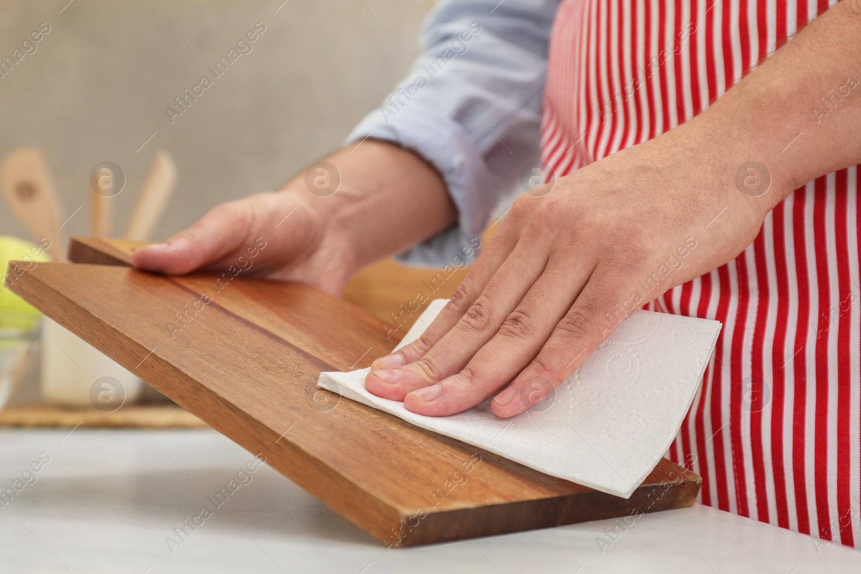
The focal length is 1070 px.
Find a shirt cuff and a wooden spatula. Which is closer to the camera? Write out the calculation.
Shirt cuff: pixel (454, 173), depth: about 66.5 cm
Wooden spatula: pixel (153, 198), depth: about 77.6 cm
Compare the depths: 66.5 < 77.6
Closer to the camera: shirt cuff
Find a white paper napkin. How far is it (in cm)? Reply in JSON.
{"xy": [583, 406], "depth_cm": 43.7}
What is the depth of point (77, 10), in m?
0.978
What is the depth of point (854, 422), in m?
0.455
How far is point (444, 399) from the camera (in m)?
0.434
